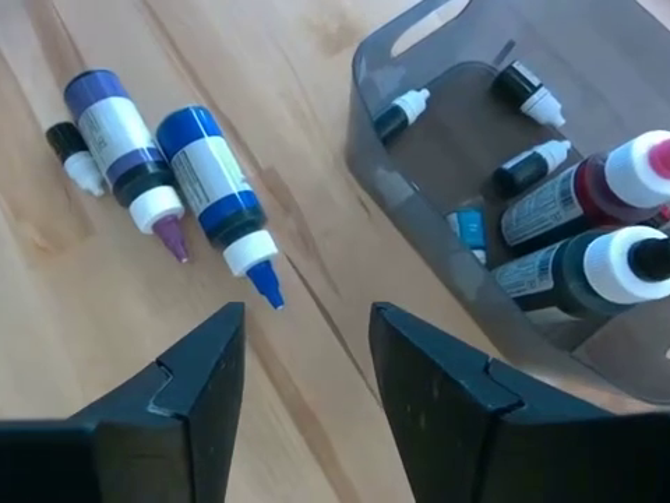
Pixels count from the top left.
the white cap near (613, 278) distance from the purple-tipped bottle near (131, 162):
22.3 centimetres
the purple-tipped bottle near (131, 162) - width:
3.2 centimetres
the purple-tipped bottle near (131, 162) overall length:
12.2 centimetres
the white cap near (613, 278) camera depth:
16.5 centimetres
